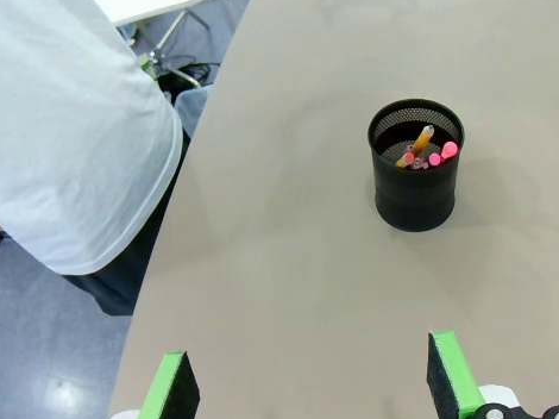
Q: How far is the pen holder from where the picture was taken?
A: 37.0 centimetres
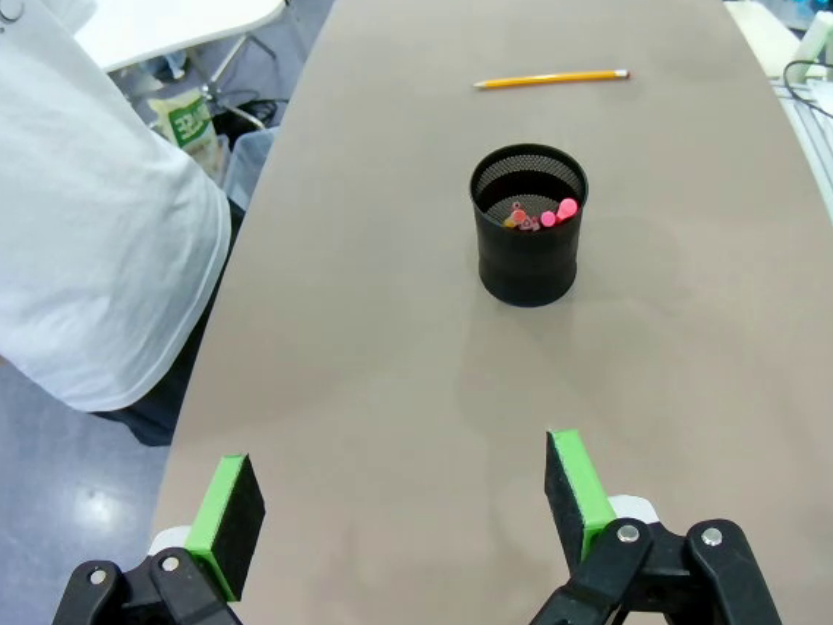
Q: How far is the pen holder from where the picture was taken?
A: 37.1 centimetres
